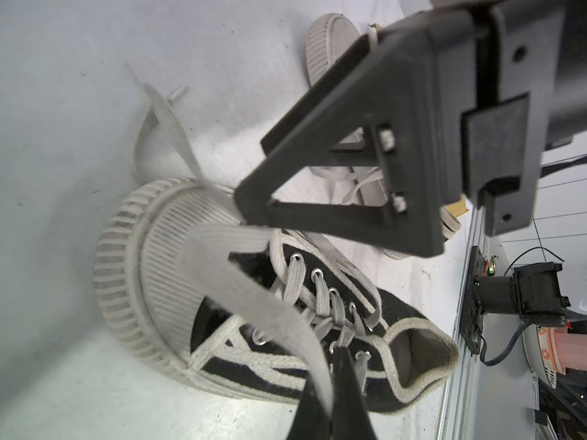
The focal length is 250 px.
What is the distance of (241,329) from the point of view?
0.116m

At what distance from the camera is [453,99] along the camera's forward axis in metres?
0.065

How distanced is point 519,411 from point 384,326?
0.651 meters

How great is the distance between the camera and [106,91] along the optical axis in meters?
0.137

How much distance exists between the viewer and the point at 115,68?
0.464ft

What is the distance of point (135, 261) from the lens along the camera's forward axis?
11.1cm

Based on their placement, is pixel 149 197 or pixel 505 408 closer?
pixel 149 197

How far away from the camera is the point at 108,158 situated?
0.133 metres

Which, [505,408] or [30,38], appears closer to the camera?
[30,38]

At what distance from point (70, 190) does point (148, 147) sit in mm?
39

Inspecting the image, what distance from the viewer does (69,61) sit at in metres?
0.130

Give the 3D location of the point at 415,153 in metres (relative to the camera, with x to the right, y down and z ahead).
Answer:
(0.037, -0.019, 0.071)

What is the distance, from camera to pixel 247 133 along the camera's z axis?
0.609 ft

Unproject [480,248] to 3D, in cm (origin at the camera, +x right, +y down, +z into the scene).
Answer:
(40.7, 5.8, 49.6)

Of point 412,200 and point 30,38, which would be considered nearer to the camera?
point 412,200

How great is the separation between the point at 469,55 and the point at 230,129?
0.148 m

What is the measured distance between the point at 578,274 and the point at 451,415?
0.854ft
